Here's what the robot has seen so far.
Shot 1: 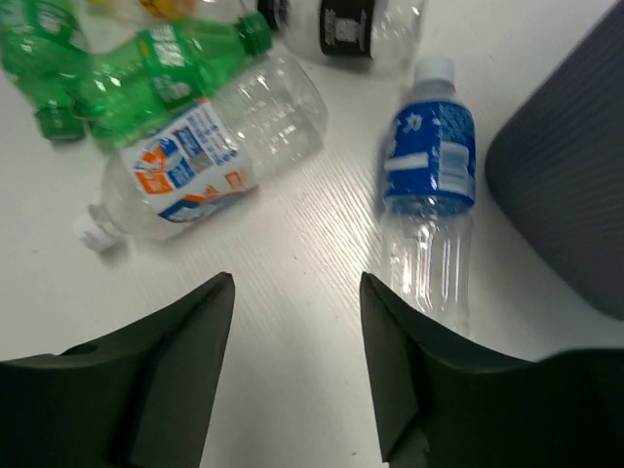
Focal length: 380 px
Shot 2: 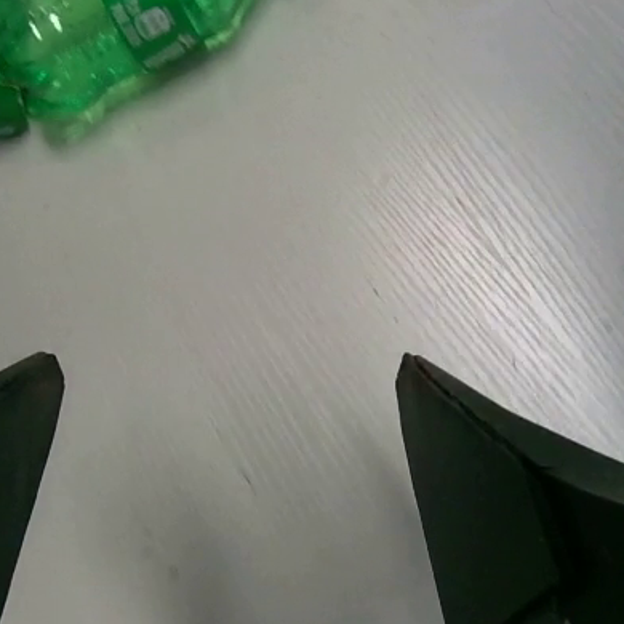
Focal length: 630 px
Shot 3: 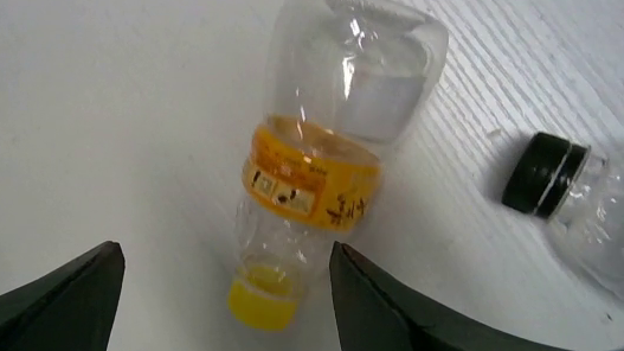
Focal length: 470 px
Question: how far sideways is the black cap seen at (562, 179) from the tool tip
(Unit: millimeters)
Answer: Right by 124 mm.

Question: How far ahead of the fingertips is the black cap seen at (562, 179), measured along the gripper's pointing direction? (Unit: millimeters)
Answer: 33 mm.

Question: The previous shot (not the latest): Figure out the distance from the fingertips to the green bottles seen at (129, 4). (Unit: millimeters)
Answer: 194 mm.

